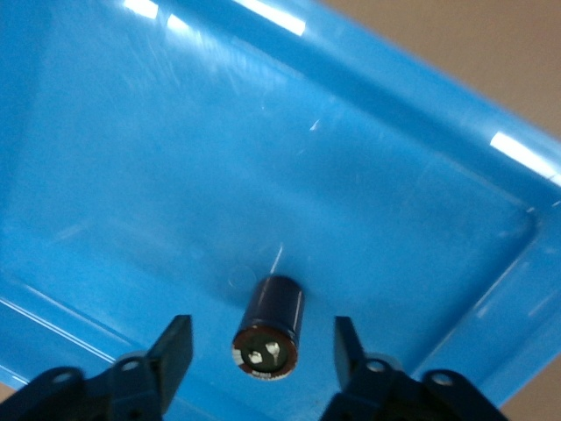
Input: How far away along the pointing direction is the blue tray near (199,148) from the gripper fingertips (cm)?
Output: Roughly 1.7 cm
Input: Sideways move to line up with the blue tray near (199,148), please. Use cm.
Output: Left: 3.2 cm
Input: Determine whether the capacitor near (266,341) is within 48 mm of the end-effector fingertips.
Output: Yes
